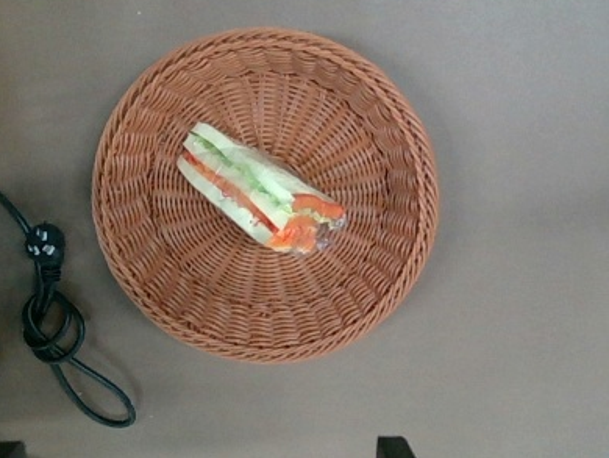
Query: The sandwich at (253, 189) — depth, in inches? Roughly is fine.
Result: 19 inches
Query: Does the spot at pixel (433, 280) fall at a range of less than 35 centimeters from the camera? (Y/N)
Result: N
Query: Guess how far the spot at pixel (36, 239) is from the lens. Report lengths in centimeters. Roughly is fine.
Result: 53 centimeters
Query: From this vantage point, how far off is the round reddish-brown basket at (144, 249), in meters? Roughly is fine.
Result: 0.55 meters
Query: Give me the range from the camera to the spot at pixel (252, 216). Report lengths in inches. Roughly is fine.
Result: 18 inches
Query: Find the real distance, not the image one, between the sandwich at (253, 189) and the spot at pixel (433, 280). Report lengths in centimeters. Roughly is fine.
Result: 21 centimeters
